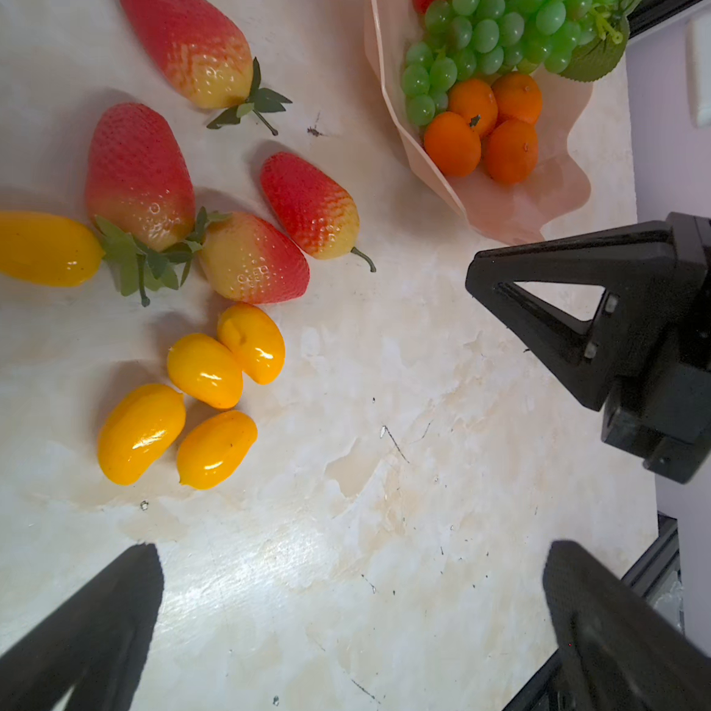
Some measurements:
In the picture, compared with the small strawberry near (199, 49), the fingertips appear lower.
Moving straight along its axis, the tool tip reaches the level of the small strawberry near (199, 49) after 5.6 in.
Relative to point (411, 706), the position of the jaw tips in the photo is higher.
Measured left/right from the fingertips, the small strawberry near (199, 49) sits 2.5 in left.
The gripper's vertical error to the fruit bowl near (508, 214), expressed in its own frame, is 1.1 in up.
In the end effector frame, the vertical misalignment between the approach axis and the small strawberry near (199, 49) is 4.4 in up.
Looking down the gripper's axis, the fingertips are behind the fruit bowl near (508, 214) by 9.8 in.
